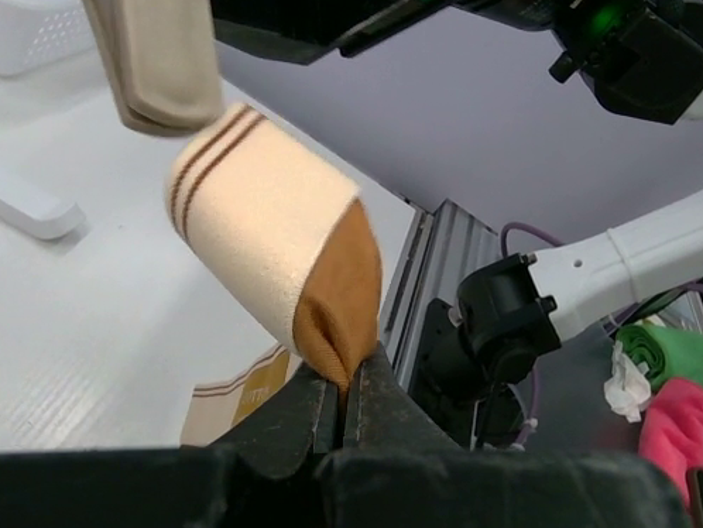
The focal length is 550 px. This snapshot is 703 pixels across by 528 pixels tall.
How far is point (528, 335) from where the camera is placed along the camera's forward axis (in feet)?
1.409

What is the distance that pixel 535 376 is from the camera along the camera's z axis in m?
0.602

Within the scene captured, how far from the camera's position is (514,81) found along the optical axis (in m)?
0.641

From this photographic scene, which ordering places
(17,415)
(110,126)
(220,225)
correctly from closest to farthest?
(220,225) → (17,415) → (110,126)

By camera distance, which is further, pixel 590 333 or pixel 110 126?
pixel 590 333

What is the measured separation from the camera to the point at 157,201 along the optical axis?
504 mm

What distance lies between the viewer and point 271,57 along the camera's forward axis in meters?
0.178

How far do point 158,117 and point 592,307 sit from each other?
1.267 ft

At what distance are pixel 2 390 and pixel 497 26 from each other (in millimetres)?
573

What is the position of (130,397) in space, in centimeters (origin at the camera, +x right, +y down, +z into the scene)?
(-15.2, 9.2, 38.1)

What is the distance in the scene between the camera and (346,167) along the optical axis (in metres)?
0.711

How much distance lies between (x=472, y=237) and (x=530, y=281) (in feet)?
0.988

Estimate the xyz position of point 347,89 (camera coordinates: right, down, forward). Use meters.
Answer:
(-0.004, -0.218, 0.700)

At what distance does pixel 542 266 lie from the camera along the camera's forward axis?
0.442 meters

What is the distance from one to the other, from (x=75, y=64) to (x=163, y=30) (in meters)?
0.531

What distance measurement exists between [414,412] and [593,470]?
60mm

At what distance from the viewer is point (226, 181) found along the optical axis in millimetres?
115

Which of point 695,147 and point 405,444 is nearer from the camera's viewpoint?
point 405,444

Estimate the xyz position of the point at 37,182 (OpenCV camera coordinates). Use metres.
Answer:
(-0.252, -0.065, 0.454)

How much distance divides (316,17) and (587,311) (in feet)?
1.114

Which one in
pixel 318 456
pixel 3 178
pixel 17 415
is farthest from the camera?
pixel 3 178

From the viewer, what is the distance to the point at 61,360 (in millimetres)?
374
